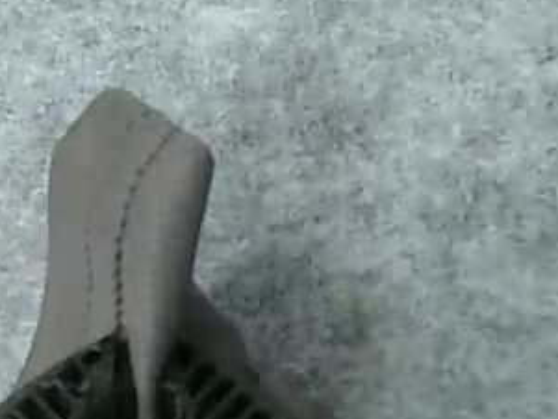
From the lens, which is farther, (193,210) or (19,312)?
(19,312)

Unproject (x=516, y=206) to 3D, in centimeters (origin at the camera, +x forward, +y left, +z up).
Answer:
(15.4, -4.1, 0.0)

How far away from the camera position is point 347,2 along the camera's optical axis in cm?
16.5

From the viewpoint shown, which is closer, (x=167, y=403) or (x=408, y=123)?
(x=167, y=403)

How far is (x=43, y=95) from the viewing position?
16.3 centimetres

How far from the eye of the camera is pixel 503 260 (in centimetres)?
15.2

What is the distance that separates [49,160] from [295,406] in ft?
0.219

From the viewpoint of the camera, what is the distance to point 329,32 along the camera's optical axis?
0.164 meters

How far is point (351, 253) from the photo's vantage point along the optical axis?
154mm

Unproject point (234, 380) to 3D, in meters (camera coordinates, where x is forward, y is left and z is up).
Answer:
(0.119, 0.006, -0.024)

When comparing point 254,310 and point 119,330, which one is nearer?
point 119,330

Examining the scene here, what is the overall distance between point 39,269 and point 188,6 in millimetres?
59

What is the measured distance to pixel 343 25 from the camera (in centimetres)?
16.4

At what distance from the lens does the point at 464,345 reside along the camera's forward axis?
14.9 centimetres

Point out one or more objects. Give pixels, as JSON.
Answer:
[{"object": "dark grey shirt", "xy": [125, 210]}]

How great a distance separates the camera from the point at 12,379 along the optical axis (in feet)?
0.490

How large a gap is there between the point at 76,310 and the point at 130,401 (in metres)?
0.023

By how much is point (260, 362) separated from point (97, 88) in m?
0.062
